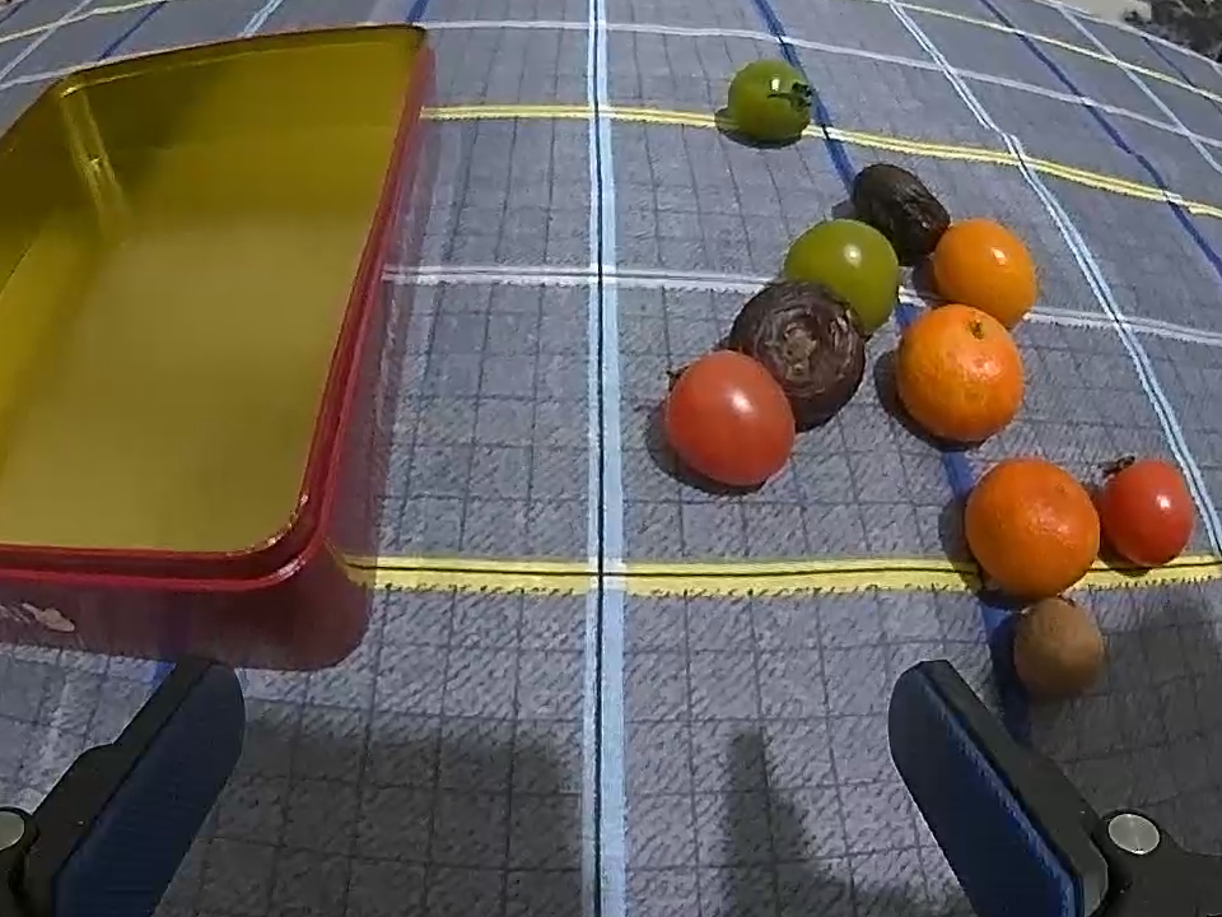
- If you cropped rows off the bottom of the photo one at a time, which of the red tomato seen at (726, 409) or the green tomato seen at (839, 254) would disappear first?
- the red tomato
- Sliding a ruler held flat across the picture from its bottom edge upward, which of the red tomato seen at (726, 409) or the green tomato seen at (839, 254) does the ruler reach first?
- the red tomato
- Pushing the green tomato seen at (839, 254) rightward: does that bring it nearer the image centre?
- no
